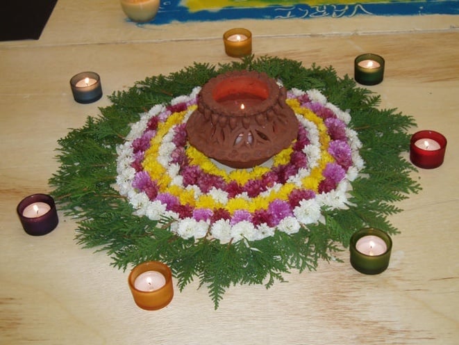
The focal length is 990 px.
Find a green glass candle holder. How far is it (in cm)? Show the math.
Pixel: (370, 250)
Endpoints: (369, 273), (371, 227)
Apparent size = sqrt((371 - 369)^2 + (273 - 227)^2) = 46 px
Real size: about 5.7 cm
Depth = focal length * real size / apparent size = 990 * 5.7 / 46 = 122.7 cm
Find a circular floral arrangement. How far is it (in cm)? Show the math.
Pixel: (219, 201)
Endpoints: (52, 193), (413, 167)
Apparent size = sqrt((413 - 52)^2 + (193 - 167)^2) = 362 px
Real size: about 48.9 cm
Depth = focal length * real size / apparent size = 990 * 48.9 / 362 = 133.7 cm
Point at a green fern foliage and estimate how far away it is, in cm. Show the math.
Pixel: (241, 257)
Endpoints: (57, 198), (413, 167)
Apparent size = sqrt((413 - 57)^2 + (198 - 167)^2) = 357 px
Real size: about 48.0 cm
Depth = focal length * real size / apparent size = 990 * 48.0 / 357 = 133.1 cm
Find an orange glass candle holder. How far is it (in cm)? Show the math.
Pixel: (155, 294)
Endpoints: (148, 261), (155, 309)
Apparent size = sqrt((155 - 148)^2 + (309 - 261)^2) = 49 px
Real size: about 5.9 cm
Depth = focal length * real size / apparent size = 990 * 5.9 / 49 = 119.2 cm
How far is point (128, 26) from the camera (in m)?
1.773
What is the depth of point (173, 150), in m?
1.401
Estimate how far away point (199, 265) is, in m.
1.246
